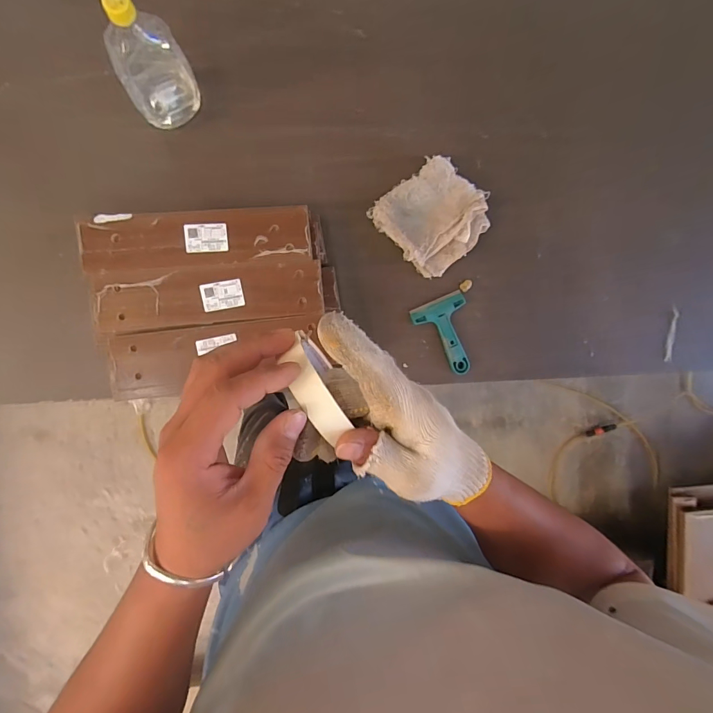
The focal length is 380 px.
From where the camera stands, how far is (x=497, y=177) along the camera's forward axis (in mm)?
672

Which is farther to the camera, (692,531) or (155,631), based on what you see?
(692,531)

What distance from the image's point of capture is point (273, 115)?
2.134ft

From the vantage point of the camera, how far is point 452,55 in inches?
28.43

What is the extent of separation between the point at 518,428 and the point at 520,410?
6.8 cm

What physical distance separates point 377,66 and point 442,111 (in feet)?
0.436

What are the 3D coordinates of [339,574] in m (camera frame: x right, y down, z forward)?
(-0.013, 0.182, 0.314)

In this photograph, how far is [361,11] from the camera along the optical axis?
0.655m

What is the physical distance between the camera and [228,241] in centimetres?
58.0

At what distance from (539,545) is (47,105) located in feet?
2.836

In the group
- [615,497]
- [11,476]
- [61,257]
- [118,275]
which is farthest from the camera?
[615,497]

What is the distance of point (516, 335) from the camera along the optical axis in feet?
2.391

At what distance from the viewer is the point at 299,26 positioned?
2.114 ft

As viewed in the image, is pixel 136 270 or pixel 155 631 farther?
pixel 136 270

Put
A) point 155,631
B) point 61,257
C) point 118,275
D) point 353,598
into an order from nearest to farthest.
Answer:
1. point 155,631
2. point 353,598
3. point 118,275
4. point 61,257

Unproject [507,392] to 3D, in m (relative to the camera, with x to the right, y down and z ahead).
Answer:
(0.554, 0.133, 1.396)

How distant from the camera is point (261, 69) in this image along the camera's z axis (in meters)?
0.642

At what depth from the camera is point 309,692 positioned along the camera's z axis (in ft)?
0.769

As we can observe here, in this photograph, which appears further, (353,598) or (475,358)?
(475,358)

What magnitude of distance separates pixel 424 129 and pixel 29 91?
611 mm

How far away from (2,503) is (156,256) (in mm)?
1212

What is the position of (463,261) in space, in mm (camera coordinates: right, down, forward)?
(191, -167, 687)

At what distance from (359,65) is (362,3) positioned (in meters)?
0.096
